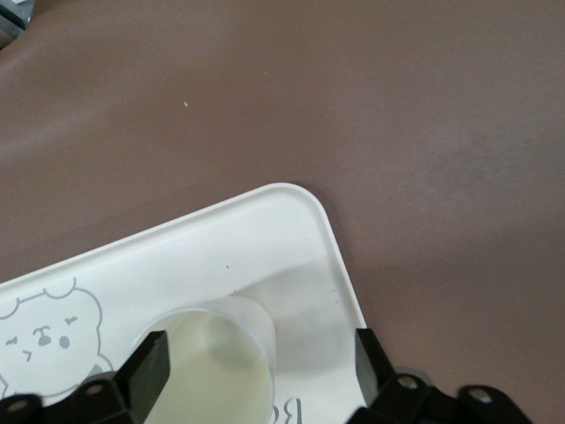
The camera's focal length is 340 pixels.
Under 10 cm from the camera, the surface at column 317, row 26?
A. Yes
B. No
B
